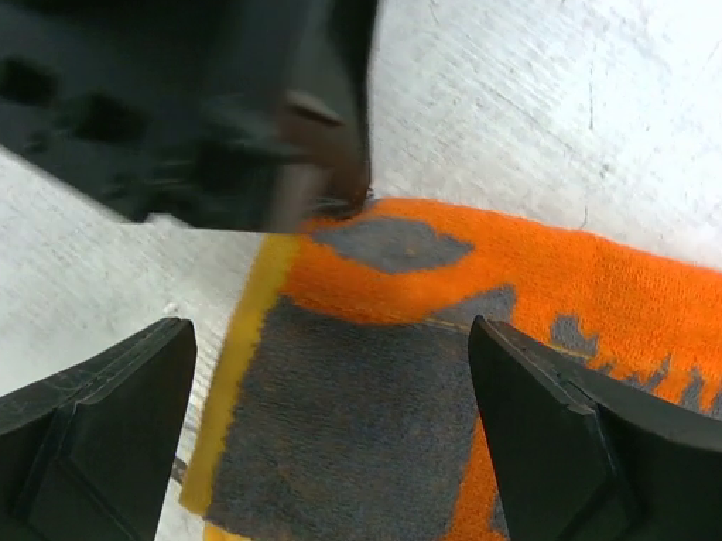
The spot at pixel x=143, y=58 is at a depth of 0.067 m.
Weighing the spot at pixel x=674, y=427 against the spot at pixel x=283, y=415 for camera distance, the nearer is the spot at pixel x=674, y=427.
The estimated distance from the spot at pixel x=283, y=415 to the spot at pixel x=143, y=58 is 0.135 m.
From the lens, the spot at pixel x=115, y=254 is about 0.195 m away.
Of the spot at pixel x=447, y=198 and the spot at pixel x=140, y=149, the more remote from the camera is the spot at pixel x=447, y=198.
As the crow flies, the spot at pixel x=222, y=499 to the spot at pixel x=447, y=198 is 0.125 m.
